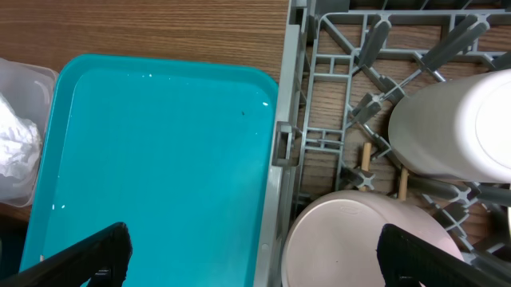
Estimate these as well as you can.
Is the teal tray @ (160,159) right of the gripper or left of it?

left

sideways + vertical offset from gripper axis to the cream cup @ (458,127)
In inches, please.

right 4.2, then up 0.9

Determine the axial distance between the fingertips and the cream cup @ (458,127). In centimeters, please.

5.4

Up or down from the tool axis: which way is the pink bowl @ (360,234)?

down

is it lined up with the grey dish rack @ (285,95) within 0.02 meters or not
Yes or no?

no

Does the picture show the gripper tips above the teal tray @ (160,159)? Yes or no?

no

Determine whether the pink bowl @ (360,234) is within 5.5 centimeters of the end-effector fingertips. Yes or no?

no

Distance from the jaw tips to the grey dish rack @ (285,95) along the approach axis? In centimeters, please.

9.7

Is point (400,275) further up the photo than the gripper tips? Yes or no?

no

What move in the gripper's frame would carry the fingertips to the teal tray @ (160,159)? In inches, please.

left 4.4, then down 2.9, then forward 7.7

